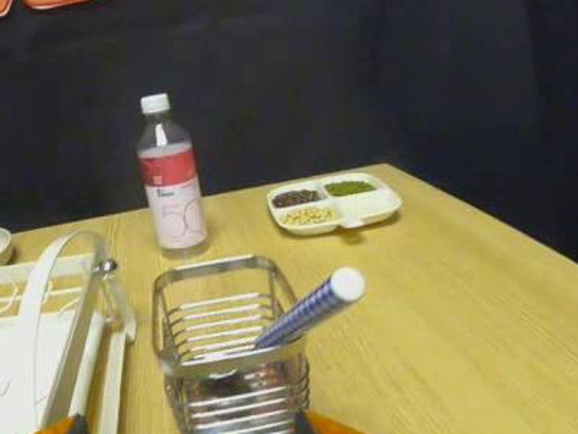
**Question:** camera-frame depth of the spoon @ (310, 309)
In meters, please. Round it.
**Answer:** 0.16 meters

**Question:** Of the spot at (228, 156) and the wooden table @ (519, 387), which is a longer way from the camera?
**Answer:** The spot at (228, 156)

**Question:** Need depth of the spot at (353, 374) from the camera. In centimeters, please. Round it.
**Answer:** 30 centimeters

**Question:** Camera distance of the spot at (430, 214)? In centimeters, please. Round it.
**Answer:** 55 centimeters

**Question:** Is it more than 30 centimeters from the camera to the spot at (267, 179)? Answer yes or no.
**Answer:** Yes

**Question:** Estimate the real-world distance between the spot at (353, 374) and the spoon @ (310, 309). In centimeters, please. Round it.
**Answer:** 16 centimeters

